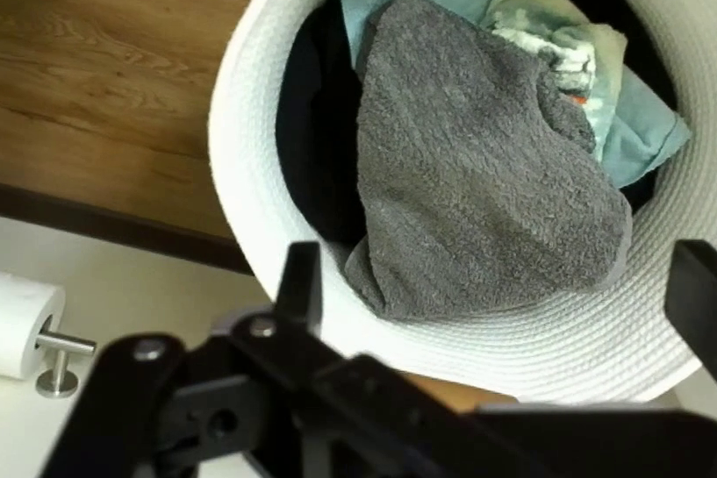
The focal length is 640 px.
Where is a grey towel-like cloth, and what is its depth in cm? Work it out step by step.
Pixel: (494, 205)
Edge pixels: (484, 312), (502, 38)
Span in the image = sqrt((502 - 484)^2 + (312 - 38)^2) = 275 px
Actual span: about 22.4 cm
Depth = focal length * actual span / span in the image = 640 * 22.4 / 275 = 52.1 cm
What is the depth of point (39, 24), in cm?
110.3
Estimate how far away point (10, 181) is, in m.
1.192
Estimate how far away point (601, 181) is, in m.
0.495
